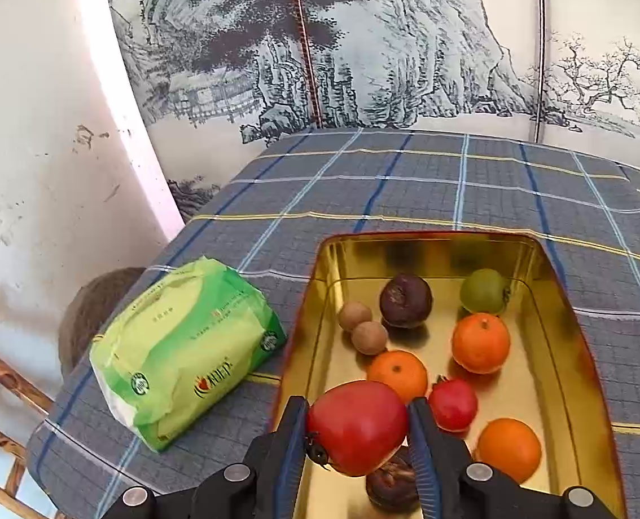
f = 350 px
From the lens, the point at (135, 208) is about 951 millimetres away.
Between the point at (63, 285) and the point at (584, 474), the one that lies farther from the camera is the point at (63, 285).
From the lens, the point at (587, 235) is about 307 millimetres away.
